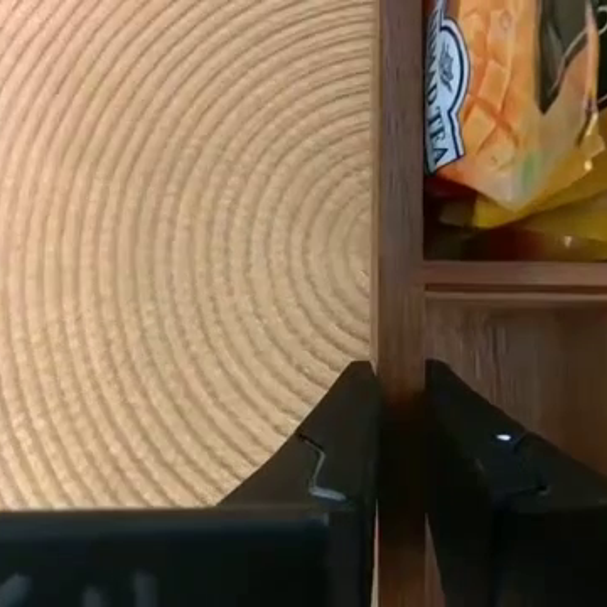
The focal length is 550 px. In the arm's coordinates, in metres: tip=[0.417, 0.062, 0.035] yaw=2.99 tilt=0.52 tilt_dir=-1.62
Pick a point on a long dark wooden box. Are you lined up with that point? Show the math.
Long dark wooden box: pixel (398, 304)
Where the gripper would land: (400, 391)
Error right in the image ~ -0.002 m
Error up in the image ~ 0.016 m
Image right, in the arm's axes = (cos(yaw), sin(yaw)) = (cos(2.99), sin(2.99)) = (-0.989, 0.151)
Image up, in the arm's axes = (-sin(yaw), cos(yaw)) = (-0.151, -0.989)
Move = error right * image right + error up * image up = -0.002 * (-0.989, 0.151) + 0.016 * (-0.151, -0.989) = (0.000, -0.016) m
New position = tip + move = (0.417, 0.062) + (0.000, -0.016) = (0.417, 0.046) m
Distance to move = sqrt(0.000**2 + (-0.016)**2) = 0.016 m
Lined up (within 0.02 m)? 0.016 < 0.02, so yes
